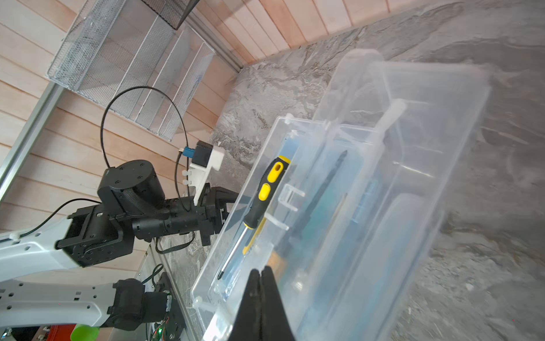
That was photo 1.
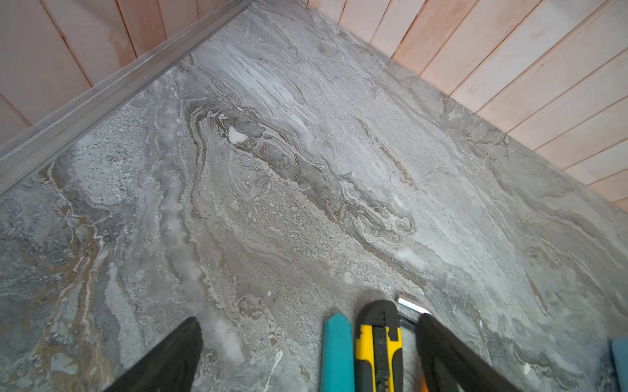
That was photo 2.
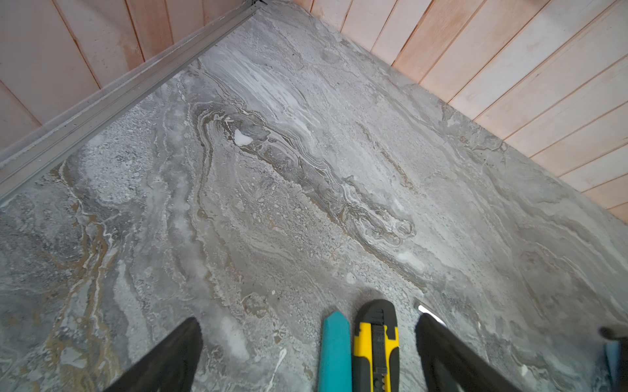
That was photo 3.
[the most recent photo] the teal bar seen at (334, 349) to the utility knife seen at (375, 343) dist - 35 millimeters
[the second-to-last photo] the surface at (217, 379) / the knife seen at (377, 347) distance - 125 millimeters
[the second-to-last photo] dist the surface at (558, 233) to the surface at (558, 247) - 26 millimeters
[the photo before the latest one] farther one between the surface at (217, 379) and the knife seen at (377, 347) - the knife seen at (377, 347)
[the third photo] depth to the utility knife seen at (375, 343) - 186 millimeters
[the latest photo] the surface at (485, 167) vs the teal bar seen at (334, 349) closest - the teal bar seen at (334, 349)
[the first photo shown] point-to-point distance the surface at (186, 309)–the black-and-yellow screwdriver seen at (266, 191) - 415 millimeters
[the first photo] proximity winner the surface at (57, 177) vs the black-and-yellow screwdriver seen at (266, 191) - the black-and-yellow screwdriver seen at (266, 191)
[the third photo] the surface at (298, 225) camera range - 225 millimeters
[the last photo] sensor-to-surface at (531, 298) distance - 285 millimeters
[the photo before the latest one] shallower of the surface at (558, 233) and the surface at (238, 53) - the surface at (238, 53)
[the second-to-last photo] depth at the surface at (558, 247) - 333 millimeters
